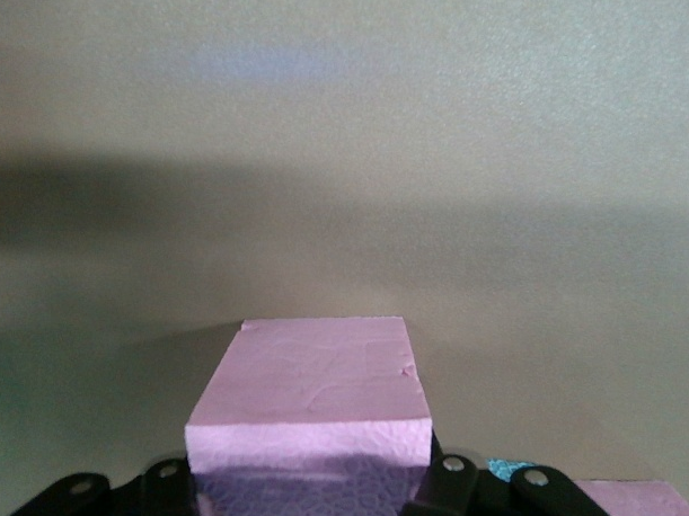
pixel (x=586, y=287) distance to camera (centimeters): 15.9
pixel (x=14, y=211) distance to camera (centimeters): 15.4
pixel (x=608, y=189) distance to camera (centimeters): 14.9
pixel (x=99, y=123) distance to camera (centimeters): 14.5
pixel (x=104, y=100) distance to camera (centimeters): 14.3
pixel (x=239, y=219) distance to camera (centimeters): 15.3
